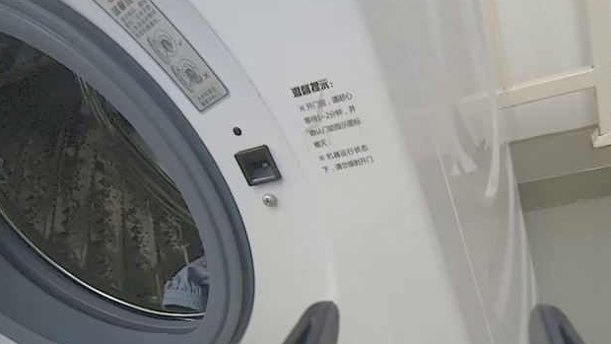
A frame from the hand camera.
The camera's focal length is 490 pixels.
[request] depth of pixel (33,176) relative to pixel (351,89), how much more
Options: 317 mm | 676 mm
[reply] 317 mm
[request] Is it pixel (596,181) or pixel (509,308) that's closer to the camera?
Options: pixel (509,308) | pixel (596,181)
[reply] pixel (509,308)
[request] distance from camera to pixel (92,249)?
Options: 1195 mm | 257 mm | 119 mm | 554 mm
[reply] 554 mm
[request] Compared with pixel (604,82), is pixel (87,7) closer to the camera?
Options: No | Yes
[reply] Yes
[request] Tell me the distance between pixel (87,7) and pixel (509,308).
Options: 343 mm | 102 mm | 628 mm | 187 mm
[reply] 343 mm
